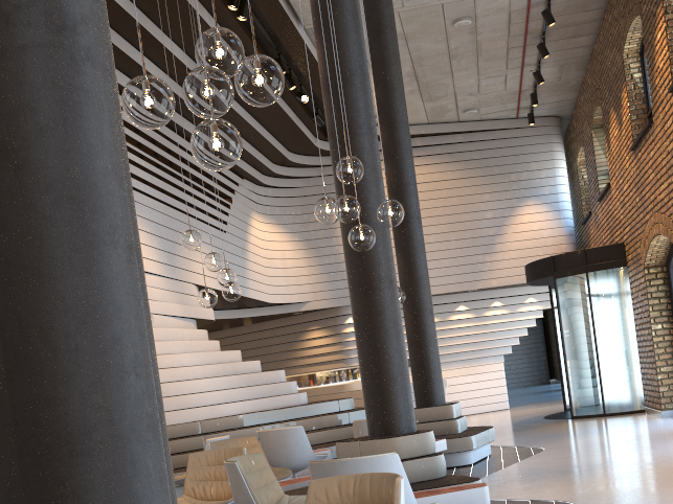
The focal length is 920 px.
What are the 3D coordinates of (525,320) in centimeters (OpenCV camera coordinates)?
(431, 154, 2088)

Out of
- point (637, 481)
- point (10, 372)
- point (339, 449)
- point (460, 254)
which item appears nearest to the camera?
point (10, 372)

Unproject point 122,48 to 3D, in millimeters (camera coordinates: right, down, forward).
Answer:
(-2521, -2367, 11679)

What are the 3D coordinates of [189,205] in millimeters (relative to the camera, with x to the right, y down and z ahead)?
(-2239, -684, 14626)

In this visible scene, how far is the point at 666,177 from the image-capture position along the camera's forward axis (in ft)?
36.7

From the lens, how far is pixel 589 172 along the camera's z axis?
18.3m

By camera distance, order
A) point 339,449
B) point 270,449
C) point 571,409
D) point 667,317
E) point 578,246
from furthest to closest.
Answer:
point 578,246 → point 571,409 → point 667,317 → point 270,449 → point 339,449

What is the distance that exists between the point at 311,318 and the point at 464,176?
4.40 metres

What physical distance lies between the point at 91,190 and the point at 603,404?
14.1 m

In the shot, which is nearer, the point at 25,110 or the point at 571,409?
the point at 25,110

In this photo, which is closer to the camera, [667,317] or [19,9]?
[19,9]

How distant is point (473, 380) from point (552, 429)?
6950 mm

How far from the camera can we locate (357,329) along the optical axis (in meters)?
7.01

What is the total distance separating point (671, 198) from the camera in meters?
11.0

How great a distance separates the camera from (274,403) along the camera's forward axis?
41.2ft

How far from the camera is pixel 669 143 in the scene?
10869 millimetres

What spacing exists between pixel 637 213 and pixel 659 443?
4461 millimetres

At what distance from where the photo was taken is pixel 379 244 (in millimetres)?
7015

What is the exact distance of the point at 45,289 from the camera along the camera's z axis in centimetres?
166

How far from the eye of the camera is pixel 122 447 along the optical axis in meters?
1.66

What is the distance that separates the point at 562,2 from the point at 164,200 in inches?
250

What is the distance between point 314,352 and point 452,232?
13.0 ft

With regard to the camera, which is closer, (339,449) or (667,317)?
(339,449)
